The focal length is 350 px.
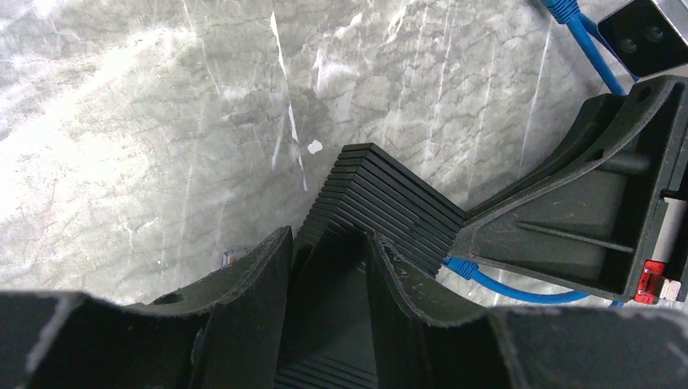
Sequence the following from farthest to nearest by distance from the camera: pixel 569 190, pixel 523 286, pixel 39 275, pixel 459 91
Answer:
1. pixel 523 286
2. pixel 459 91
3. pixel 569 190
4. pixel 39 275

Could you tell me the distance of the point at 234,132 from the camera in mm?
153

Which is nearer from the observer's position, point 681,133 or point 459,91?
point 681,133

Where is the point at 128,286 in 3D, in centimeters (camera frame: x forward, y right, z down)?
(14.3, -8.8, 3.7)

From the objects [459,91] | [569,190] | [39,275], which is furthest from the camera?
[459,91]

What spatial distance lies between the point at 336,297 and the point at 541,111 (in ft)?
0.603

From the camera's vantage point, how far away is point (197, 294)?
77 mm

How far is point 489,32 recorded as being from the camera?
203 mm

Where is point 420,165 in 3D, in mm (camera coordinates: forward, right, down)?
(194, 43, -17)

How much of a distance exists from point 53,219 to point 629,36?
292 mm

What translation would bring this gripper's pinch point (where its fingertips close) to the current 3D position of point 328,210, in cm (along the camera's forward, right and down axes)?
(0.0, 0.0, -1.2)

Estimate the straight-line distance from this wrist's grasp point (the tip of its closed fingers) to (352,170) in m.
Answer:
0.030

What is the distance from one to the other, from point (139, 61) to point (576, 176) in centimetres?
19.4

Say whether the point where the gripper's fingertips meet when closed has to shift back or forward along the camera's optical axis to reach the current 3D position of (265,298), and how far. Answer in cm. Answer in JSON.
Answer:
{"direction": "back", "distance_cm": 5.3}

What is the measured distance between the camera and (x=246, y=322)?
0.078 metres

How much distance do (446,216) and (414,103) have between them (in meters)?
0.064

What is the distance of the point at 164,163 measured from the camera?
14.3 centimetres

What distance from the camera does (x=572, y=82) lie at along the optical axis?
23.7 cm

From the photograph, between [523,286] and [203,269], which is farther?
[523,286]

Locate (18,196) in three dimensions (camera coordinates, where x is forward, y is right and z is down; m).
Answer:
(0.125, -0.118, 0.000)

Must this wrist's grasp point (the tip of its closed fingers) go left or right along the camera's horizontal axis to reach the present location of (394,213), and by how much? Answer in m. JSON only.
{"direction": "right", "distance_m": 0.029}

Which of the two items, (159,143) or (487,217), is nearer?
(159,143)

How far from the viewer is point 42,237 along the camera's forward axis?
129mm

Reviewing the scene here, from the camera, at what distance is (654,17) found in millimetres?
176

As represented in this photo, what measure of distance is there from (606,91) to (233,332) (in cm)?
29.8

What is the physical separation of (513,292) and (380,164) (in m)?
0.137

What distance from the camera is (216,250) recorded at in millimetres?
155
